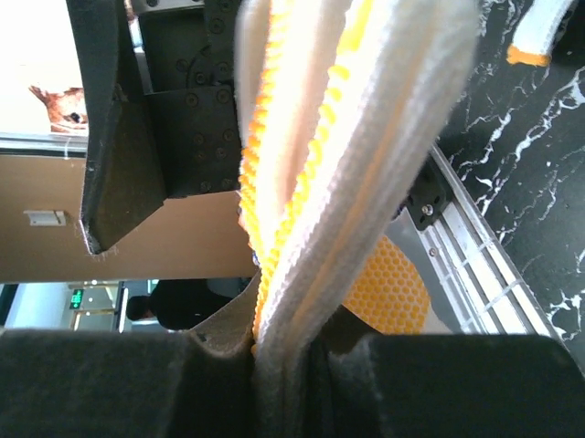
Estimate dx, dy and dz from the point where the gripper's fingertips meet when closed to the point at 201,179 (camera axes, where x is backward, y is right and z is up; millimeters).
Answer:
(-25, -42, 41)

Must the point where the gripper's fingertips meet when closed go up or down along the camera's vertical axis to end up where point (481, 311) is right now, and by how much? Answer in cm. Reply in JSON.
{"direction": "down", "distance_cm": 7.0}

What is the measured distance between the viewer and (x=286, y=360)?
7.5cm

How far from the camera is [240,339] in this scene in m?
0.072

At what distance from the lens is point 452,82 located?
0.057m

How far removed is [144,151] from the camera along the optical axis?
0.148 m

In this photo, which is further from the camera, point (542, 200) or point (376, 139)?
point (542, 200)

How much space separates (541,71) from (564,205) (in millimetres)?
116

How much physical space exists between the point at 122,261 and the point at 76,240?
6.84 inches

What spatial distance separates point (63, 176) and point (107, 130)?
3.267 ft

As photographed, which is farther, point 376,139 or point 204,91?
point 204,91

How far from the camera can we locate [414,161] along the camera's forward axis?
0.063 meters

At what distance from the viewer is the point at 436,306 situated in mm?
425

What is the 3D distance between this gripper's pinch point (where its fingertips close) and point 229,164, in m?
0.060

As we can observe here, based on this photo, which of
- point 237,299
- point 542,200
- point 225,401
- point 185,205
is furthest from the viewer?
point 185,205

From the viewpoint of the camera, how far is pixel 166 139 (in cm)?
16.6

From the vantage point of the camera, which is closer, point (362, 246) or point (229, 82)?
point (362, 246)

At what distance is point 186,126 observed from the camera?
0.165 m

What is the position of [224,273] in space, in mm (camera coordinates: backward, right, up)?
(-1424, -273, -200)

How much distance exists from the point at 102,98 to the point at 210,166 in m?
0.059

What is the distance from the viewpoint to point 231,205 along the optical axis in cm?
115.6

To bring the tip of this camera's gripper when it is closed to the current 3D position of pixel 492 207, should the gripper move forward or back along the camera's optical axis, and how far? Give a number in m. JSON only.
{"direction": "forward", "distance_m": 0.200}

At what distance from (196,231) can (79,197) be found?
36.4cm

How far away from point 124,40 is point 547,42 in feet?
0.932

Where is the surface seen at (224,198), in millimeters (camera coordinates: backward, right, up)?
(-1130, -216, 77)

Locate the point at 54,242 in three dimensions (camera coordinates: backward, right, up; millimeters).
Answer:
(-1130, -760, -62)

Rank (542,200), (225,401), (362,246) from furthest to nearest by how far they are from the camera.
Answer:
(542,200) → (362,246) → (225,401)
